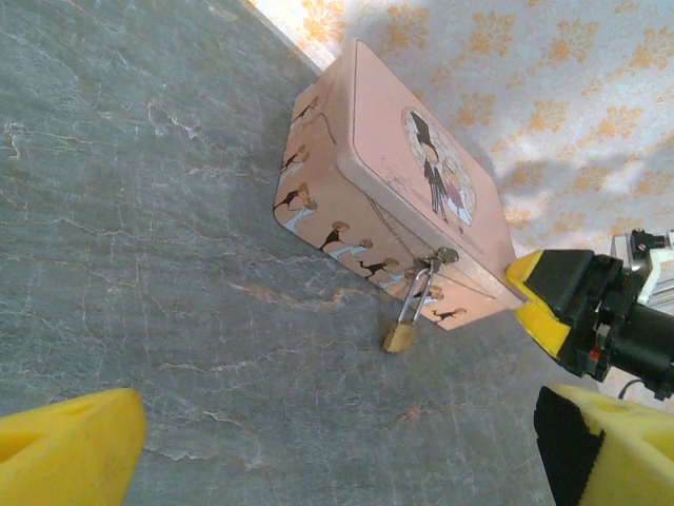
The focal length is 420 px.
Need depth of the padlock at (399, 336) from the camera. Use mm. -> Close to 337 millimetres.
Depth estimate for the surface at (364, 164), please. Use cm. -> I'd say 27.0 centimetres.
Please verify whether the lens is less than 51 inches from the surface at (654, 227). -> Yes.
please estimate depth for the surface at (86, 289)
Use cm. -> I'd estimate 19.8 centimetres.
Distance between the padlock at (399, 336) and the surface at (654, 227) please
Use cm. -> My estimate is 59.9 centimetres.
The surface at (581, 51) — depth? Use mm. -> The depth is 472 millimetres.
